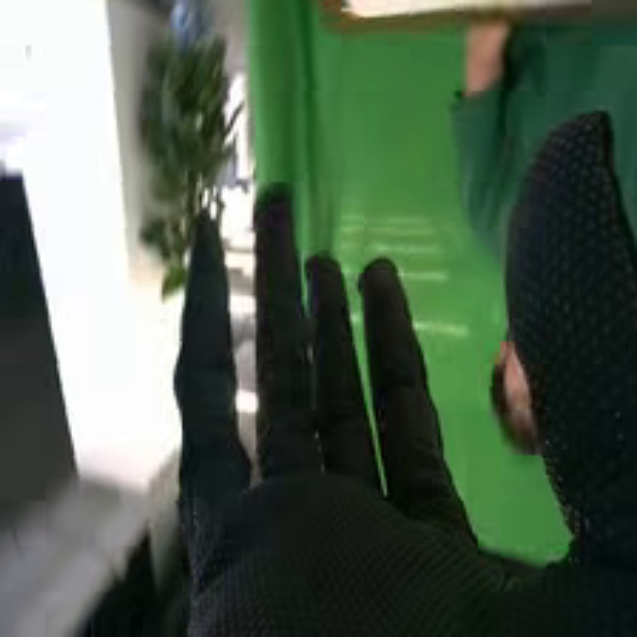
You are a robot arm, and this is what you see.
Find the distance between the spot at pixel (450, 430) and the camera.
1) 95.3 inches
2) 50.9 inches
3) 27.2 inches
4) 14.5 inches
2
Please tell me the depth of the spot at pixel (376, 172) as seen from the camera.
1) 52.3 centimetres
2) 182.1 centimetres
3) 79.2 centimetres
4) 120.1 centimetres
4
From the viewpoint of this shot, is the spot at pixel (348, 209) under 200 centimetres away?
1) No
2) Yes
2
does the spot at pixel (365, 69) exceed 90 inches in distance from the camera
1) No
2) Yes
1
